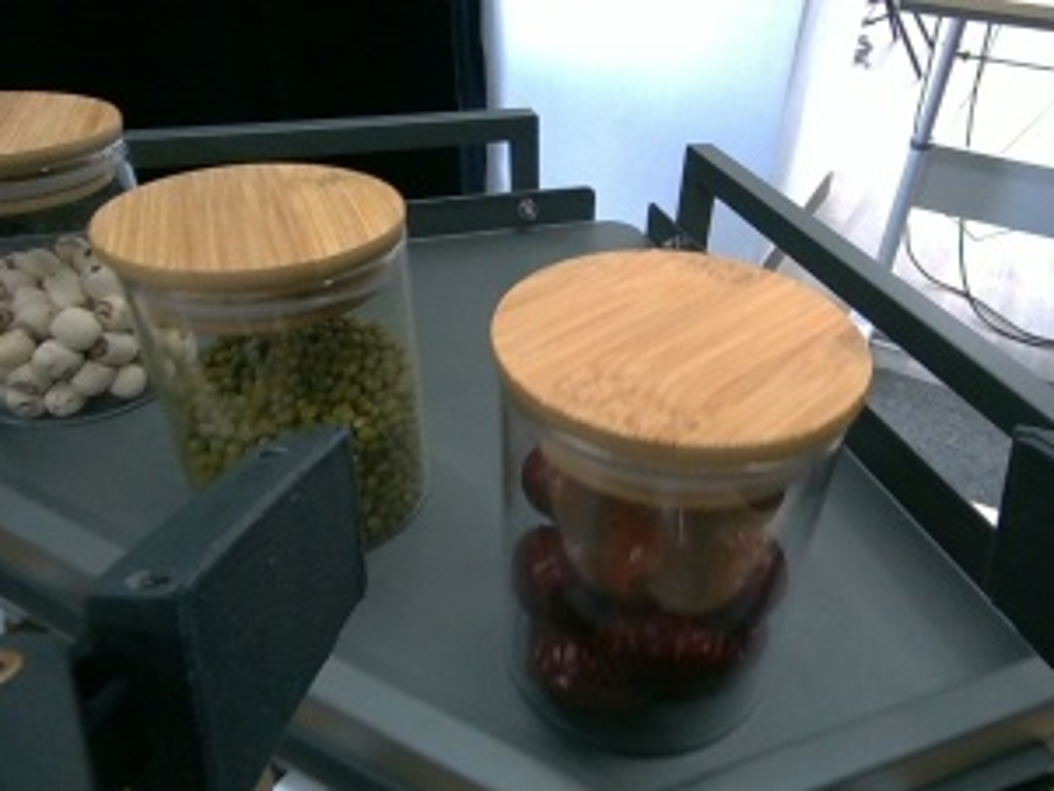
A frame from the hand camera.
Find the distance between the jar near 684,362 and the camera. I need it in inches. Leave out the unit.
5.0
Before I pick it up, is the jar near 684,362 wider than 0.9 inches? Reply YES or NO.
YES.
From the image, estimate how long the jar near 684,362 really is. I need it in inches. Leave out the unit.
4.2
